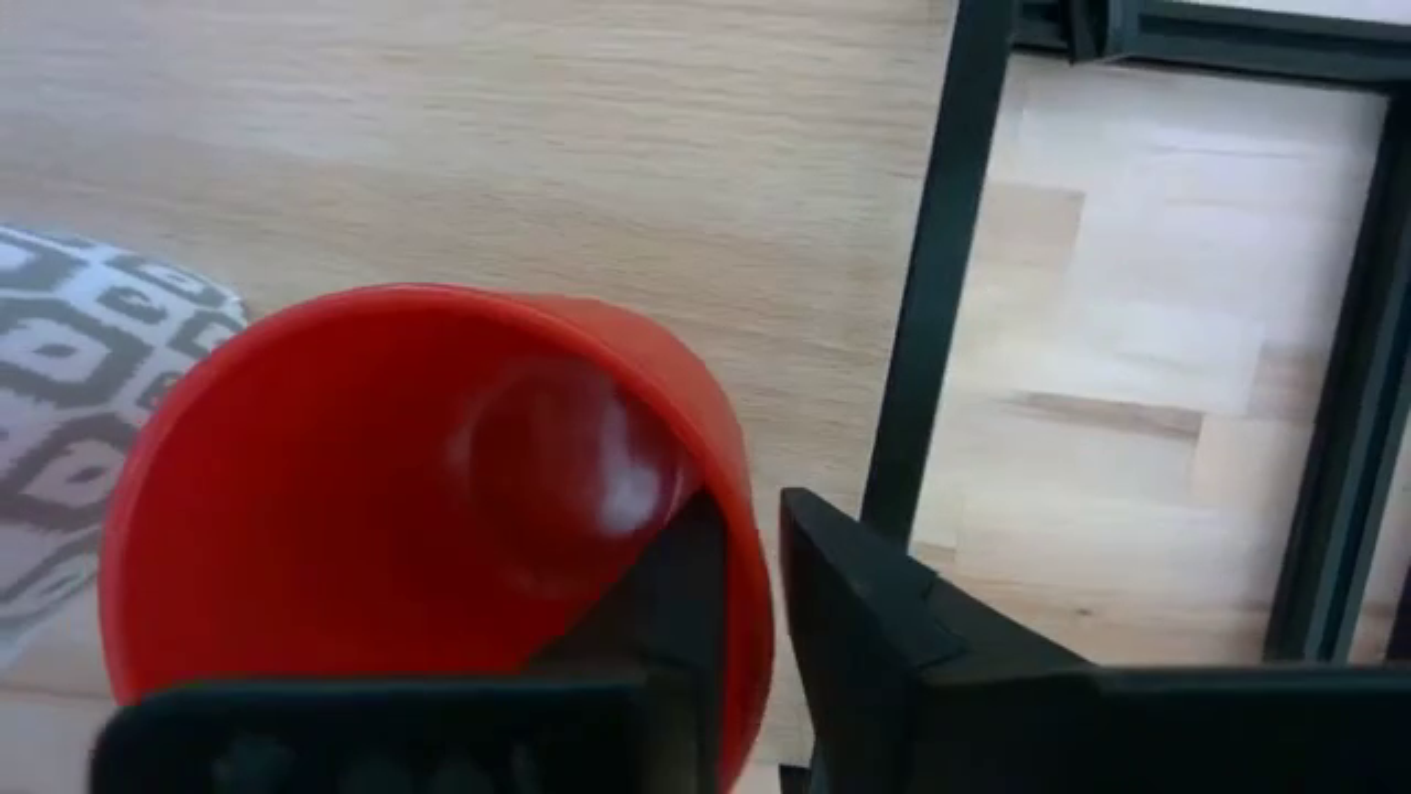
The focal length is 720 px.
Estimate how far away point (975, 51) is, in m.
0.137
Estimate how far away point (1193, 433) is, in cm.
32.0
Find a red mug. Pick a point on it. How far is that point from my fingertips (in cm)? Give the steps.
Where the fingertips would meet: pixel (772, 518), depth ≈ 10.9 cm
Red mug: pixel (419, 415), depth ≈ 14.5 cm
Forward = object depth − fingertip depth = 14.5 − 10.9 = 3.6 cm
Right of the fingertips ≈ -6.8 cm
Down from the fingertips ≈ -1.5 cm
Straight-line distance = √(forward² + right² + down²) = √(3.6² + (-6.8)² + (-1.5)²) = 7.8 cm
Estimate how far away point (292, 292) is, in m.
0.180
